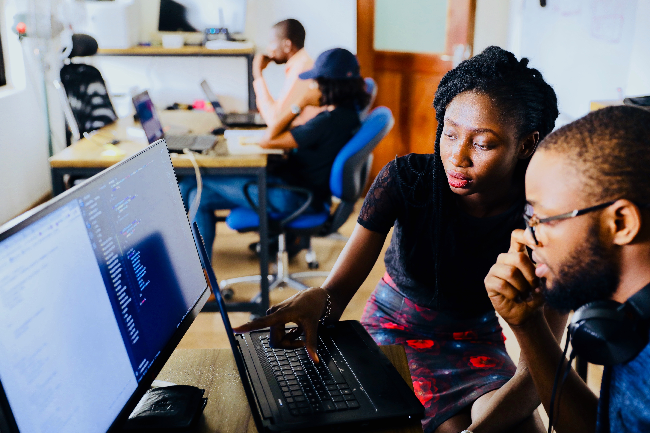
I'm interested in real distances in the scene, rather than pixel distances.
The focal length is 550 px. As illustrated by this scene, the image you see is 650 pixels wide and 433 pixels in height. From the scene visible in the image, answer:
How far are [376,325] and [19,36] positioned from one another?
3.02 meters

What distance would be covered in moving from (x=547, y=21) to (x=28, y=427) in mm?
2699

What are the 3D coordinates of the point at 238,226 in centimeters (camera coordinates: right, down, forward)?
(-36, 4, 230)

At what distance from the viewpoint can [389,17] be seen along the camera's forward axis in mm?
3717

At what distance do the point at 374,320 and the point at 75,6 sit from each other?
3.26m

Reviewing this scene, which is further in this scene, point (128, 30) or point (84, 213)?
point (128, 30)

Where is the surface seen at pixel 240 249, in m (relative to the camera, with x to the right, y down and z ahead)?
(-0.49, 0.19, 3.14)

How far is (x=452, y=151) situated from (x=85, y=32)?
3517mm

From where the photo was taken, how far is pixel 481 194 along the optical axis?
120cm

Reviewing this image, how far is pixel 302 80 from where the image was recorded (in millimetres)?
2496

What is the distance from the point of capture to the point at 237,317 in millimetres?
2432

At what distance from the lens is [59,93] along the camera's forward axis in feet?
10.4

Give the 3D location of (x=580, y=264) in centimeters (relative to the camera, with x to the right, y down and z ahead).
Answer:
(33, 6, 70)

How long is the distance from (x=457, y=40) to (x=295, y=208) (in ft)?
6.00

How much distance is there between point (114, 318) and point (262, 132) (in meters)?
1.91

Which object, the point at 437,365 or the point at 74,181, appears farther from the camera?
the point at 74,181

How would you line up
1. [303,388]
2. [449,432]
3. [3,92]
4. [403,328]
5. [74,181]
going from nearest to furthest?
[303,388], [449,432], [403,328], [74,181], [3,92]

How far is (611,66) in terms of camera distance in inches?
78.2

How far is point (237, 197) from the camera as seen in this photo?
2346 millimetres

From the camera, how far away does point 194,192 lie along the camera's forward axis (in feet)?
7.86

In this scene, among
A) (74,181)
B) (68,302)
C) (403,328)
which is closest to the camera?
(68,302)

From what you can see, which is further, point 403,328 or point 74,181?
point 74,181

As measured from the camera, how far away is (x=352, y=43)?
12.8 ft
